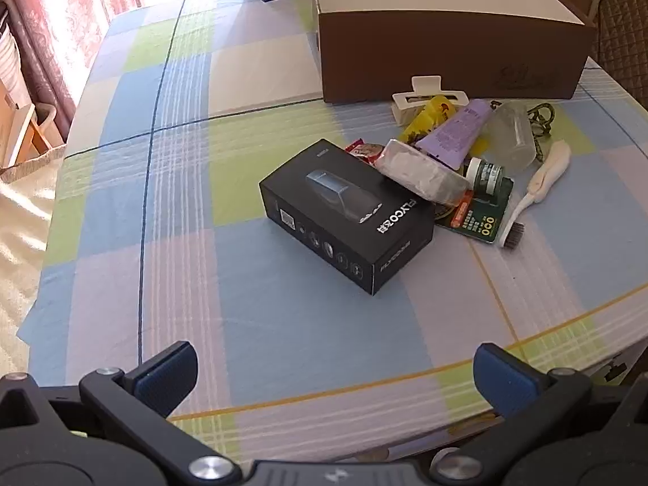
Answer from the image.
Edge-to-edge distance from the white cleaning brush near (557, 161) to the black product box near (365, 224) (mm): 64
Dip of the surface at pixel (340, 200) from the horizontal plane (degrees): 0
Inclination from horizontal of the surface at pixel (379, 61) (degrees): 88
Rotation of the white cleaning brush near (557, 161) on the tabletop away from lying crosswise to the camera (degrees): 48
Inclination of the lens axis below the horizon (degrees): 54
